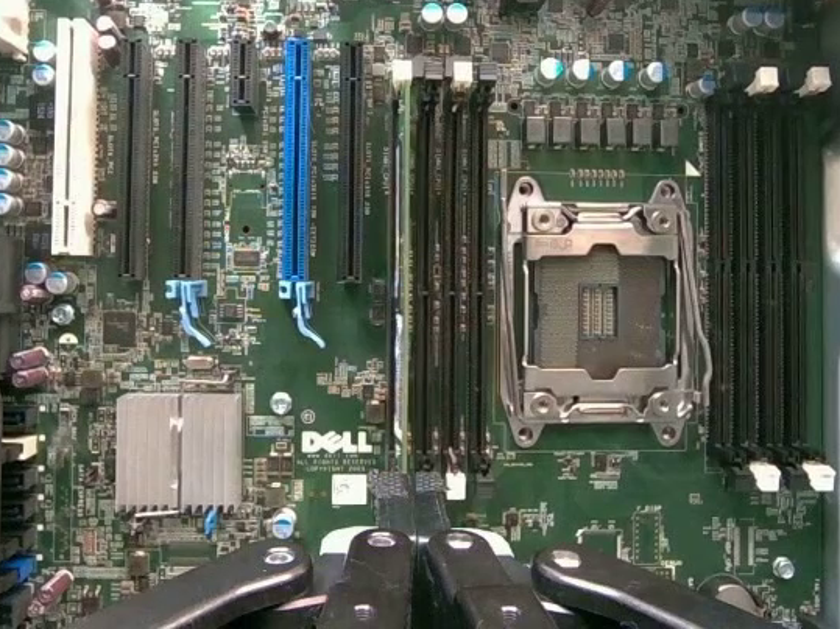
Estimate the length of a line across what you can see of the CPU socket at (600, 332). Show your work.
Actual span ≈ 8.3 cm
Opposite edges: (600, 204), (600, 422)
Span in pixels = 422 − 204 = 218 px
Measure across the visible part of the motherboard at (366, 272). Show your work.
Actual span ≈ 30.2 cm
Opposite edges: (26, 274), (816, 270)
Span in pixels = √((816 − 26)² + (274 − 270)²) = 790 px
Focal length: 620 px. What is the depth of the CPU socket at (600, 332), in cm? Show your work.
Distance from the camera = focal length × actual span / span in pixels = 620 × 8.3 / 218 = 23.6 cm
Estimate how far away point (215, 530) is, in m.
0.230
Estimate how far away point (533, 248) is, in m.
0.229
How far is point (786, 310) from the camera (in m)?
0.239
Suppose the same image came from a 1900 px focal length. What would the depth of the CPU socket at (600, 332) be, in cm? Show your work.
Distance from the camera = focal length × actual span / span in pixels = 1900 × 8.3 / 218 = 72.3 cm
